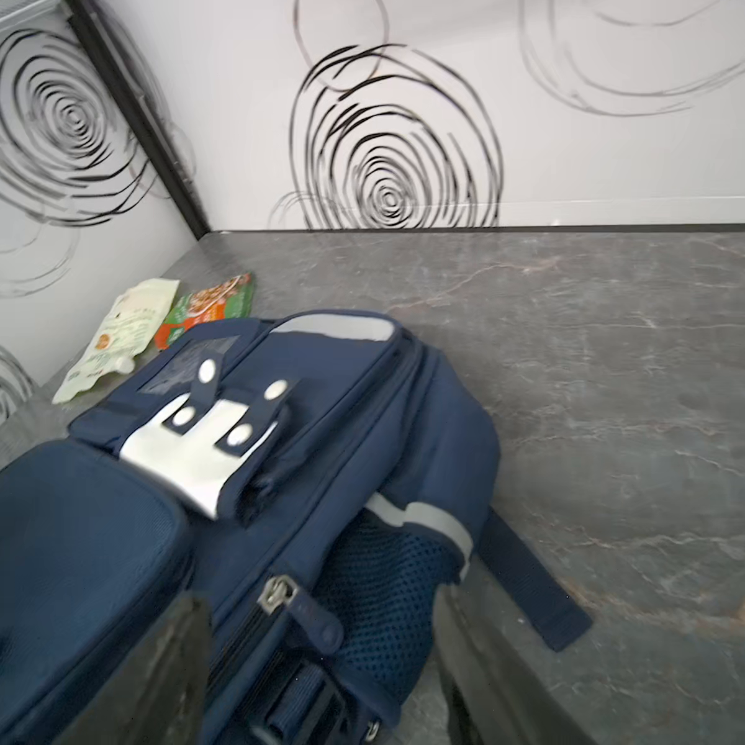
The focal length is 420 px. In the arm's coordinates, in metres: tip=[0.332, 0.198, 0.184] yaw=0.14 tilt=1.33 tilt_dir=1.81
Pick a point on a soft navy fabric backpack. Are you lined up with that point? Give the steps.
Soft navy fabric backpack: pixel (277, 474)
Going straight down, the gripper lands at: (445, 743)
Offset right in the picture ≈ -0.041 m
Offset up in the picture ≈ 0.080 m
Picture right, in the arm's axes = (cos(yaw), sin(yaw)) = (cos(0.14), sin(0.14)) = (0.990, 0.140)
Picture up, in the arm's axes = (-sin(yaw), cos(yaw)) = (-0.140, 0.990)
Move = offset right × picture right + offset up × picture up = -0.041 × (0.990, 0.140) + 0.080 × (-0.140, 0.990) = (-0.052, 0.073) m
Goal = tip + move = (0.332, 0.198) + (-0.052, 0.073) = (0.280, 0.271) m
Distance to move = √((-0.052)² + 0.073²) = 0.090 m
Lined up (within 0.02 m)? 0.090 ≥ 0.02, so no
